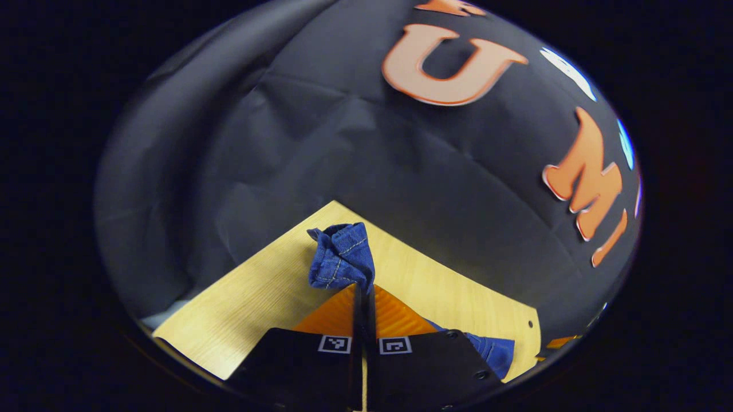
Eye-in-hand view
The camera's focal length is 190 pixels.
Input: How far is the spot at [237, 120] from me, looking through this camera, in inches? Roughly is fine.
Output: about 11 inches
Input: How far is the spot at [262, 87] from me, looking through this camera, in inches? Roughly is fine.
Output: about 11 inches
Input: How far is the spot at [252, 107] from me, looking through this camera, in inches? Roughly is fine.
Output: about 11 inches
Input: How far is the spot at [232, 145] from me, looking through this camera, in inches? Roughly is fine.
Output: about 12 inches
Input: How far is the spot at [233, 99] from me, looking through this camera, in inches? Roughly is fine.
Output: about 10 inches
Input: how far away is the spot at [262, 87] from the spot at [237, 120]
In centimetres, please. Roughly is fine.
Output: about 10 centimetres
